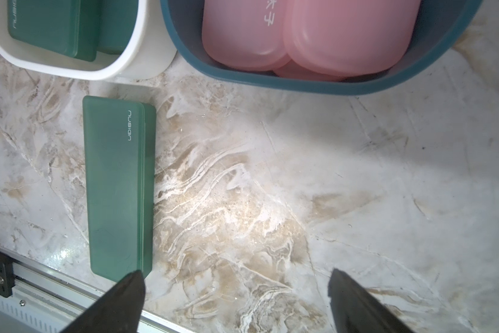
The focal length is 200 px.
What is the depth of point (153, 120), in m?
0.21
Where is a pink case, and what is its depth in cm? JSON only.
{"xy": [348, 29], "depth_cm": 11.4}
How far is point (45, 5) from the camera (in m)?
0.16
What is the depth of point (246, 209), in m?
0.21
